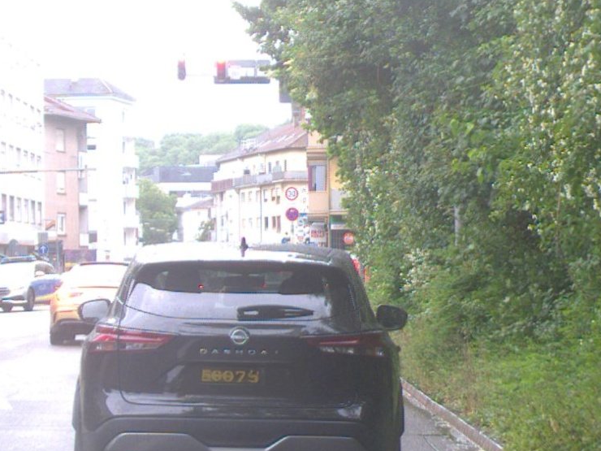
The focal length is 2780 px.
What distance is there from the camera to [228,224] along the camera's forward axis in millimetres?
14482

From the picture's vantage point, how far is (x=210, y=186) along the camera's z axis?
14491 mm

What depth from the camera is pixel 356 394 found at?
47.4ft

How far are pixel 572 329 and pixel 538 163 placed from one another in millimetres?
1577

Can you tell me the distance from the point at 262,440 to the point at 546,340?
12813 millimetres

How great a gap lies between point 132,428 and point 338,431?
1.06 m

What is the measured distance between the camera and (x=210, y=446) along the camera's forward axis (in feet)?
47.1

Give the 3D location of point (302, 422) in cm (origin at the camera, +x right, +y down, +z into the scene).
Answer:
(1, 102, 1439)

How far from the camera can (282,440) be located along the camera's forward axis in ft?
47.1

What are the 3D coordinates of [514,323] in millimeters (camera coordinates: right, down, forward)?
(2143, 970, 27835)

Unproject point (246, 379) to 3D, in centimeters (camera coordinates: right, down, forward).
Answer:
(-28, 79, 1441)

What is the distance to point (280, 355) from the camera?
14.4 m

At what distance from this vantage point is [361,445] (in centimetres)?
1441

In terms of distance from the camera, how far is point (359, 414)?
14400 mm

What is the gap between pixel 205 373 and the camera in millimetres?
14110
